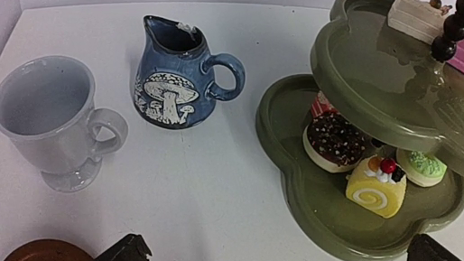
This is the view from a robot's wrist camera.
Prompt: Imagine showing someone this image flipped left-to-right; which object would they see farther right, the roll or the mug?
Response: The mug.

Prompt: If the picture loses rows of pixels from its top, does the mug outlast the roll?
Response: No.

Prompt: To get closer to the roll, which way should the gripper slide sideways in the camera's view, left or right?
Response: Right.

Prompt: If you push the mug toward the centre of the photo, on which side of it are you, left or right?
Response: Left.

